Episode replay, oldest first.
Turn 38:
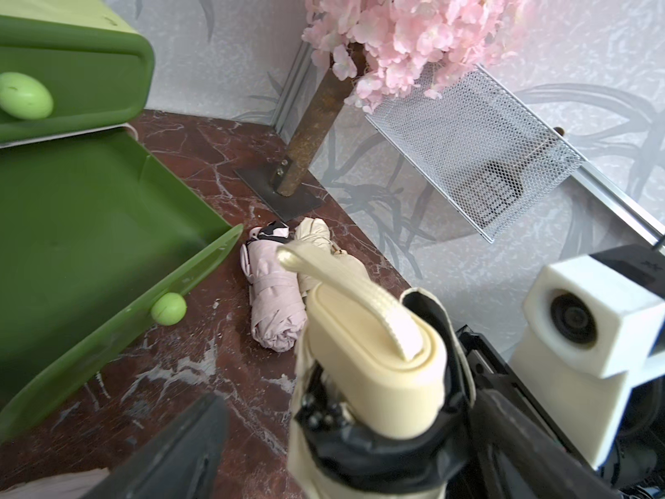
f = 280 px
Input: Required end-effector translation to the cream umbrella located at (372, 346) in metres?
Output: 0.006 m to the right, 0.031 m up and 0.005 m back from the fingertips.
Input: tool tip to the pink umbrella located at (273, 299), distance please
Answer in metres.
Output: My estimate: 0.272 m.
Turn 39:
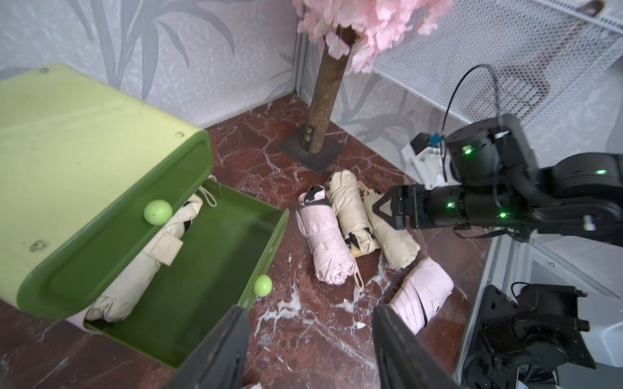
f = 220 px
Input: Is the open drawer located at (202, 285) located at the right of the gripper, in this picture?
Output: Nope.
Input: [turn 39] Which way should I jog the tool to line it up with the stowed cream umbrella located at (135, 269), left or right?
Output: The answer is left.
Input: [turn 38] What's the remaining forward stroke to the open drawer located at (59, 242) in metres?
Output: Around 0.149 m to go.
